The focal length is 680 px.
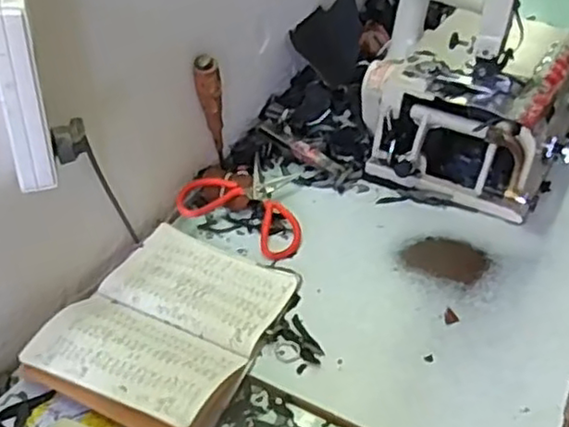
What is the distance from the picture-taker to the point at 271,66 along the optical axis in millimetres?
1074

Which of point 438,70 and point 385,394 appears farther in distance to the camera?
point 438,70

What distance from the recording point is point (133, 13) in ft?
2.406

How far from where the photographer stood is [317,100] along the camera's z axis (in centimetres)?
108.3

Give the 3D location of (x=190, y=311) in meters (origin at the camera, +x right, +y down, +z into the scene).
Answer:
(-0.107, 0.112, 0.765)

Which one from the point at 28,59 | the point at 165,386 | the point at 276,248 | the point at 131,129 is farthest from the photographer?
the point at 276,248

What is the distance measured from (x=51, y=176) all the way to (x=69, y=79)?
110mm

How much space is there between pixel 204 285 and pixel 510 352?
356 millimetres

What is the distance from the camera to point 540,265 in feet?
2.892

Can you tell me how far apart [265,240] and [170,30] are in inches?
11.24

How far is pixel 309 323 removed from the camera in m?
0.783

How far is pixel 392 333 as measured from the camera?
782 millimetres

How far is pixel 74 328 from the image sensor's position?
2.332ft

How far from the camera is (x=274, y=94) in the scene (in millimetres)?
1094

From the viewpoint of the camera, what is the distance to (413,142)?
978 millimetres

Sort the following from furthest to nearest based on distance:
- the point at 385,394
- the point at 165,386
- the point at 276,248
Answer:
1. the point at 276,248
2. the point at 385,394
3. the point at 165,386

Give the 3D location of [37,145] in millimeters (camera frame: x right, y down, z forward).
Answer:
(-214, -59, 585)

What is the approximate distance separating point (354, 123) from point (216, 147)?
0.747ft

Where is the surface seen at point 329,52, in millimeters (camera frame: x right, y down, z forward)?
(72, -256, 1092)

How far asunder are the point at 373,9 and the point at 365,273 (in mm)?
631

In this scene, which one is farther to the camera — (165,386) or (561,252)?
(561,252)

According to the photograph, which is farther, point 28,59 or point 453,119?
point 453,119

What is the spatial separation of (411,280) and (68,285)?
415 mm
